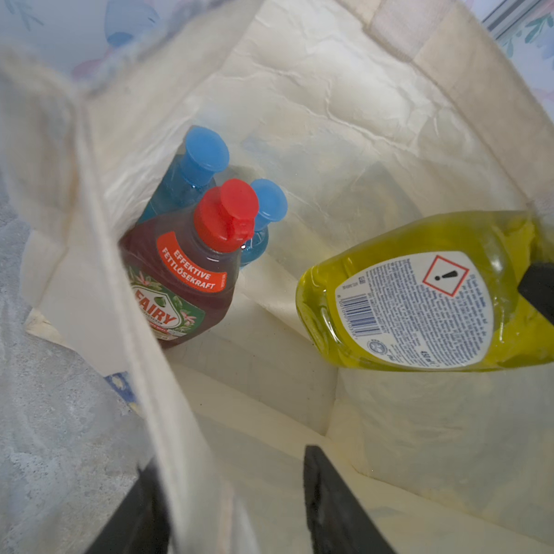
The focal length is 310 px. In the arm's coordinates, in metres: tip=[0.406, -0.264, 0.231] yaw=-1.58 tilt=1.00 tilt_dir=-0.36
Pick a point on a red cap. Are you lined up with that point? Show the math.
Red cap: at (227, 208)
Going straight down, the gripper lands at: (121, 446)
Gap right in the image ~ -0.002 m
Gap up in the image ~ 0.094 m
Image right, in the arm's axes = (cos(yaw), sin(yaw)) = (cos(-1.58), sin(-1.58)) = (-0.009, -1.000)
Image up, in the arm's axes = (-sin(yaw), cos(yaw)) = (1.000, -0.009)
Move = gap right * image right + gap up * image up = -0.002 * (-0.009, -1.000) + 0.094 * (1.000, -0.009) = (0.094, 0.001) m
Target = tip + move = (0.406, -0.264) + (0.094, 0.001) = (0.500, -0.263) m
Distance to move = sqrt(0.094**2 + 0.001**2) = 0.094 m
Lined up (within 0.02 m)? 0.094 >= 0.02, so no
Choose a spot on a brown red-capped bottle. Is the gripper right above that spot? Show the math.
Brown red-capped bottle: at (181, 250)
Going straight down, the gripper lands at: (121, 446)
Gap right in the image ~ -0.011 m (as if seen from straight overhead; perspective puts the point's pixel right of the landing spot)
Gap up in the image ~ 0.092 m
Image right, in the arm's axes = (cos(yaw), sin(yaw)) = (cos(-1.58), sin(-1.58)) = (-0.009, -1.000)
Image up, in the arm's axes = (-sin(yaw), cos(yaw)) = (1.000, -0.009)
Move = gap right * image right + gap up * image up = -0.011 * (-0.009, -1.000) + 0.092 * (1.000, -0.009) = (0.092, 0.010) m
Target = tip + move = (0.406, -0.264) + (0.092, 0.010) = (0.498, -0.254) m
Distance to move = sqrt(0.092**2 + 0.010**2) = 0.093 m
Lined up (within 0.02 m)? 0.093 >= 0.02, so no
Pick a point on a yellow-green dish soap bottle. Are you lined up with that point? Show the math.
Yellow-green dish soap bottle: at (415, 303)
Going straight down, the gripper lands at: (121, 446)
Gap right in the image ~ 0.115 m
Gap up in the image ~ 0.071 m
Image right, in the arm's axes = (cos(yaw), sin(yaw)) = (cos(-1.58), sin(-1.58)) = (-0.009, -1.000)
Image up, in the arm's axes = (-sin(yaw), cos(yaw)) = (1.000, -0.009)
Move = gap right * image right + gap up * image up = 0.115 * (-0.009, -1.000) + 0.071 * (1.000, -0.009) = (0.070, -0.116) m
Target = tip + move = (0.406, -0.264) + (0.070, -0.116) = (0.476, -0.380) m
Distance to move = sqrt(0.070**2 + (-0.116)**2) = 0.135 m
Lined up (within 0.02 m)? 0.135 >= 0.02, so no
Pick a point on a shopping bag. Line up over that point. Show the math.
Shopping bag: at (369, 102)
Going straight down, the gripper lands at: (121, 446)
Gap right in the image ~ 0.082 m
Gap up in the image ~ 0.184 m
Image right, in the arm's axes = (cos(yaw), sin(yaw)) = (cos(-1.58), sin(-1.58)) = (-0.009, -1.000)
Image up, in the arm's axes = (-sin(yaw), cos(yaw)) = (1.000, -0.009)
Move = gap right * image right + gap up * image up = 0.082 * (-0.009, -1.000) + 0.184 * (1.000, -0.009) = (0.183, -0.084) m
Target = tip + move = (0.406, -0.264) + (0.183, -0.084) = (0.589, -0.348) m
Distance to move = sqrt(0.183**2 + (-0.084)**2) = 0.201 m
Already lined up (within 0.02 m)? 0.201 >= 0.02, so no
